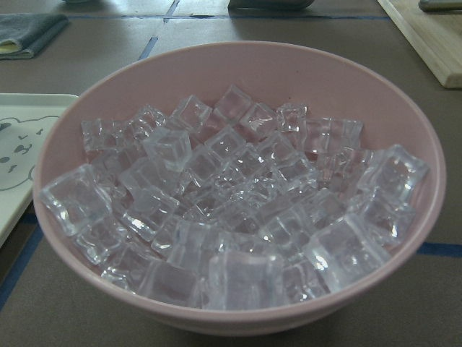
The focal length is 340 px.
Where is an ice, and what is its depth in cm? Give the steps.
Location: (244, 280)
Edges: (209, 280), (281, 280)
Size in pixels = 281 - 209 = 72 px
Real size ≈ 2.8 cm
Depth = focal length · real size / size in pixels = 340 · 2.8 / 72 = 13.2 cm
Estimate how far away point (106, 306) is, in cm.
21.1
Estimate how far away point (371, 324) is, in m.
0.20
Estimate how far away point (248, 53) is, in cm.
24.6
